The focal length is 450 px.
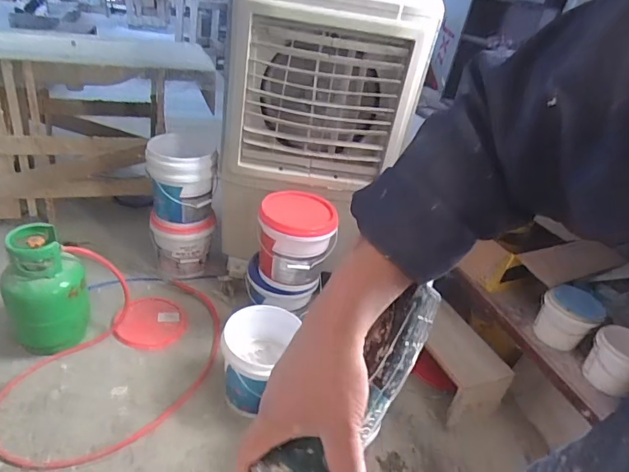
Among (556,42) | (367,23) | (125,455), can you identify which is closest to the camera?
(556,42)

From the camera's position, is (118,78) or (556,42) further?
(118,78)

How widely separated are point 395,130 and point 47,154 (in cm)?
150.2

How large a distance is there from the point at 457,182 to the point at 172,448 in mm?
1232

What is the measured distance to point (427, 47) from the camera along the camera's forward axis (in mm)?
1497

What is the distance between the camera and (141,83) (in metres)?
2.080

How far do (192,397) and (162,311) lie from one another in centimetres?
38.0

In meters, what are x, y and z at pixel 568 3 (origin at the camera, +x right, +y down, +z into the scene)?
(1.147, -1.054, 2.082)

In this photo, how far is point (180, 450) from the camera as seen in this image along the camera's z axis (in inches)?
49.50

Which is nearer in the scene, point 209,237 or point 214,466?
point 214,466

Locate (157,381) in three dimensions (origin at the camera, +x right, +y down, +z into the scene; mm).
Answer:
(-562, 520, 1581)

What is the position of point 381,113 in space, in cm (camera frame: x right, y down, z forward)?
(23.3, -43.2, 159.5)

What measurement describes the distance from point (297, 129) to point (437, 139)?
4.238 feet

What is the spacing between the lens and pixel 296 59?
1489mm

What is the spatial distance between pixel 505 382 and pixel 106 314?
1501 mm

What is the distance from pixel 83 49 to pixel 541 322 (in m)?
2.241

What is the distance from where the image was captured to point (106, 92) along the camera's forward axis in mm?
2158

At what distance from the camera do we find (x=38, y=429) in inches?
49.57

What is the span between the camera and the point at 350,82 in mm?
1532

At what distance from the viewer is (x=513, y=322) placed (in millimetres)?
1621

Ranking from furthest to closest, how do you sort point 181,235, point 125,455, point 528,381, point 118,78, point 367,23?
point 118,78 > point 181,235 > point 528,381 > point 367,23 > point 125,455

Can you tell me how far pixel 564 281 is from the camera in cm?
161.5

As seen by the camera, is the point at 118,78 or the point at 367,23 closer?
the point at 367,23
